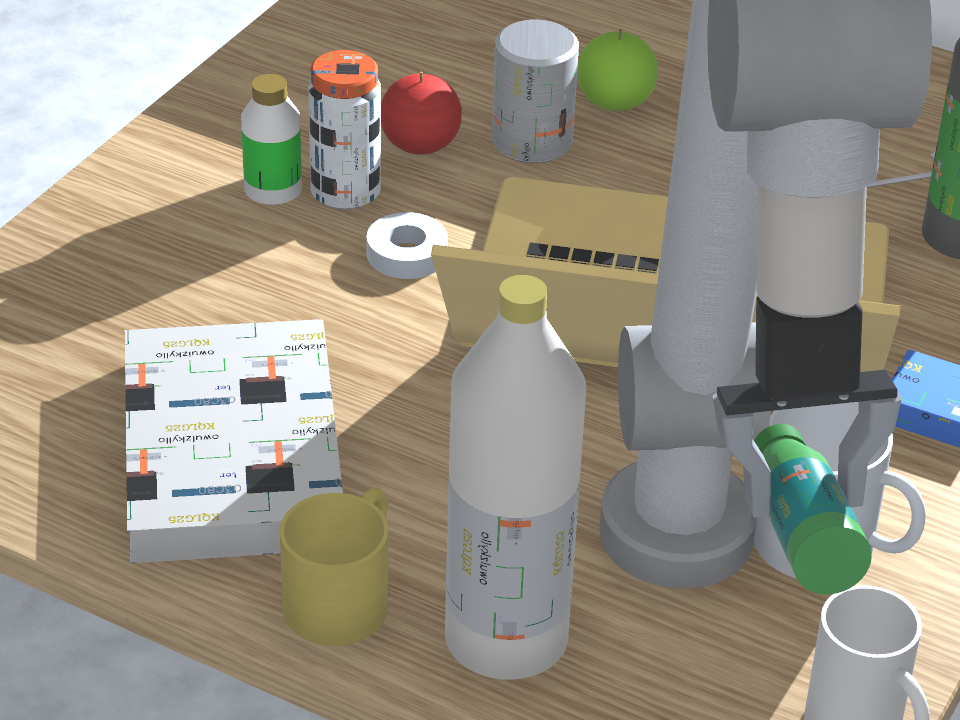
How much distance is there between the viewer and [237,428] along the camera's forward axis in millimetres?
1806

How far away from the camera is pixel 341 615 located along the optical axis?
166.2cm

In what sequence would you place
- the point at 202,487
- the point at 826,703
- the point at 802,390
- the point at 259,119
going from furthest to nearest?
1. the point at 259,119
2. the point at 202,487
3. the point at 826,703
4. the point at 802,390

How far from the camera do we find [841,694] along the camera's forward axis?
62.03 inches

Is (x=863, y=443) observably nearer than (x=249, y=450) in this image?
Yes

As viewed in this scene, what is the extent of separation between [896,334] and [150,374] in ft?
2.011

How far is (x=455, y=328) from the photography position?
190.2 centimetres

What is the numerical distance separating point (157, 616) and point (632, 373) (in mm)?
382

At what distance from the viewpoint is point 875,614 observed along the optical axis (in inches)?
63.29

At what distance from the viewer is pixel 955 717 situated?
2490 millimetres

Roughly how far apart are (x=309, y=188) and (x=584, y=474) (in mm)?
434

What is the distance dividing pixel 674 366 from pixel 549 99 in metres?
0.531

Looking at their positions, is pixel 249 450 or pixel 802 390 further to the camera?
pixel 249 450

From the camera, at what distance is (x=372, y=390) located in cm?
189.5

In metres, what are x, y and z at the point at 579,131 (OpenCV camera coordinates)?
(0.091, -0.210, 2.185)

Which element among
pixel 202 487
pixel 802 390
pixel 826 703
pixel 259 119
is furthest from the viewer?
pixel 259 119

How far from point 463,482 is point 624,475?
24.2 centimetres

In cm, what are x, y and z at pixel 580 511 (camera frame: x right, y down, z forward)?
(7.6, 11.4, 179.4)

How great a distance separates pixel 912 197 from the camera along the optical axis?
2119mm

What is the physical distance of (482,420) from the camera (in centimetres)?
151.6

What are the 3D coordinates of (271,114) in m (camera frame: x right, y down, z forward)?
(-0.178, -0.210, 2.034)

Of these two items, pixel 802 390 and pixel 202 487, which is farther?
pixel 202 487

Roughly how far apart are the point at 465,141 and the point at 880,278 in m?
0.407
